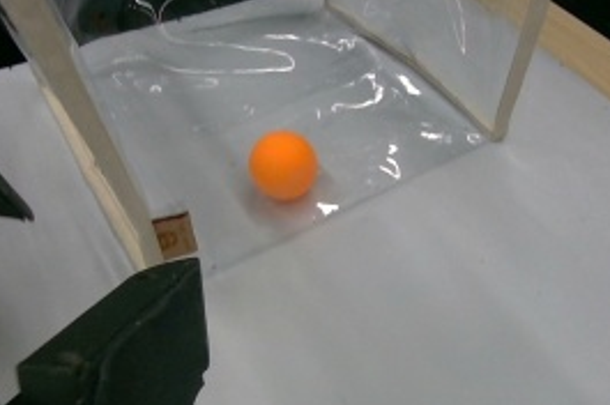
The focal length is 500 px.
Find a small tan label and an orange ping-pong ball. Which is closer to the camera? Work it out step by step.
Small tan label: pixel (171, 226), depth ~ 23.2 cm
Orange ping-pong ball: pixel (284, 166), depth ~ 28.2 cm
Comparison: 23.2 < 28.2
Answer: small tan label
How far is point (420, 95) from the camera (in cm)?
37.4
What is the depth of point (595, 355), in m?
0.266
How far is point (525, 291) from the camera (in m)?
0.285
